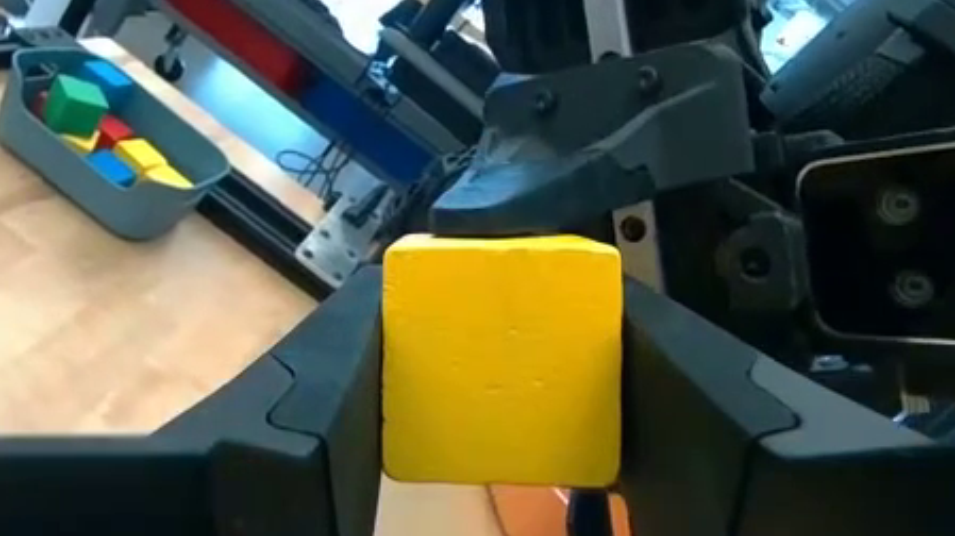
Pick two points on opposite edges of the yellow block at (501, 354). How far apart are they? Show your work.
True span ≈ 3.1 cm
Endpoints: (501, 239), (501, 483)
Span in the image = 483 − 239 = 244 px
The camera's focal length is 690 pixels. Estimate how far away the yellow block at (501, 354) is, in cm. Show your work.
Depth = focal length × true span / span in the image = 690 × 3.1 / 244 = 8.8 cm
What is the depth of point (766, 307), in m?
0.157
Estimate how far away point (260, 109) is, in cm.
261.3
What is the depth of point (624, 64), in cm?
15.1
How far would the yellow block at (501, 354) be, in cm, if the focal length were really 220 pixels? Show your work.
Depth = focal length × true span / span in the image = 220 × 3.1 / 244 = 2.8 cm
